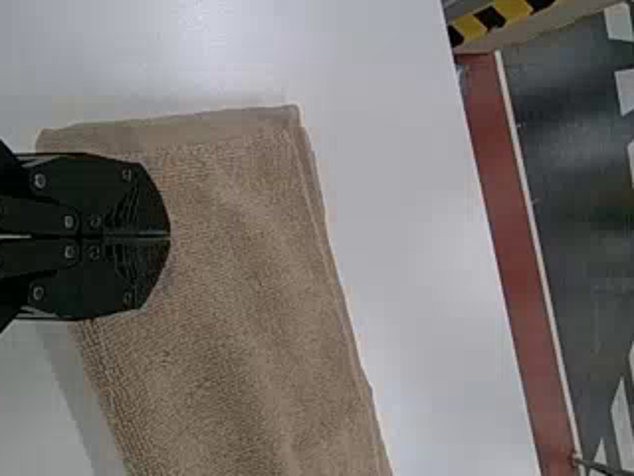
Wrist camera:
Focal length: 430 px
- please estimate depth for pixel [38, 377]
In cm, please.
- 18.1 cm
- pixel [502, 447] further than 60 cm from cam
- no
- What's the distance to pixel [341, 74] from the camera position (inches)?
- 13.1 in
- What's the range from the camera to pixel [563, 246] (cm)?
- 329.9 cm
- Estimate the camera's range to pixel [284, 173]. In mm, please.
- 262 mm
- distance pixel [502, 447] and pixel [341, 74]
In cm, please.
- 42.5 cm
